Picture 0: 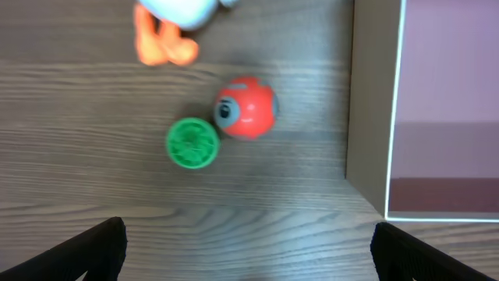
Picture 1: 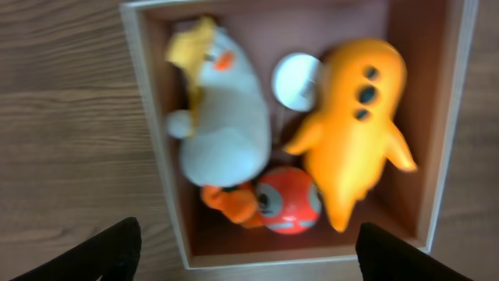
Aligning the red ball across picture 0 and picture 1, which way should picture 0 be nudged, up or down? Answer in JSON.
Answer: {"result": "down"}
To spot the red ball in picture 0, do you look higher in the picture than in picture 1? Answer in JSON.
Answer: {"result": "yes"}
